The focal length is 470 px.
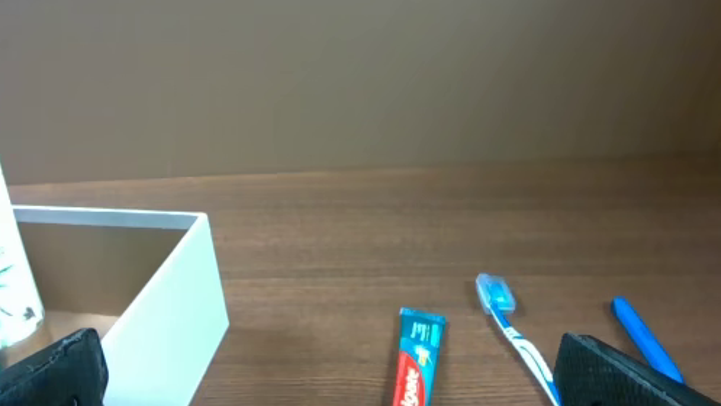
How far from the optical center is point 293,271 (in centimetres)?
43.4

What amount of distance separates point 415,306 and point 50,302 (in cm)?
30.2

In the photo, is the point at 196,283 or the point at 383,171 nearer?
the point at 196,283

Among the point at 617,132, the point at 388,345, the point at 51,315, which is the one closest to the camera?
the point at 388,345

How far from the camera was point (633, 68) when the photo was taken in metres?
0.588

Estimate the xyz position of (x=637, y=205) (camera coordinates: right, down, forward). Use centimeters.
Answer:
(30.4, 0.2, 52.7)

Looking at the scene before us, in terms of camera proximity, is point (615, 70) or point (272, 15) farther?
point (615, 70)

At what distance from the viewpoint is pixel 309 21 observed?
0.535 meters

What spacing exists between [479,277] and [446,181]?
0.210 meters

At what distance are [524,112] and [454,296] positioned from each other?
316 millimetres

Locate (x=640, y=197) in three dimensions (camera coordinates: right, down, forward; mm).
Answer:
(316, -6, 541)

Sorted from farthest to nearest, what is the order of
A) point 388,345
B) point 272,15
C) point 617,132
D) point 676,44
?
1. point 617,132
2. point 676,44
3. point 272,15
4. point 388,345

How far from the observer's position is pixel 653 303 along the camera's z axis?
386mm

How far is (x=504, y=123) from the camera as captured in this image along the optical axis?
0.616 m

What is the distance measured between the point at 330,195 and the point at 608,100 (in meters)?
0.377

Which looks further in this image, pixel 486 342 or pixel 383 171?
pixel 383 171

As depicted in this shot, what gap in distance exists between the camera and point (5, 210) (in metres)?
0.299

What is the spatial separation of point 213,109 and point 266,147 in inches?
3.19

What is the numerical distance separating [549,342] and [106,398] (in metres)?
0.289

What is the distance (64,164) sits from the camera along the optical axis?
1.988 feet

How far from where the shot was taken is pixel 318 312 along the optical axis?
384 mm

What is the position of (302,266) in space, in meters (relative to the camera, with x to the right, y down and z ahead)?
(-0.054, 0.058, 0.440)

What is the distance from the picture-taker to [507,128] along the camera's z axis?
618 mm
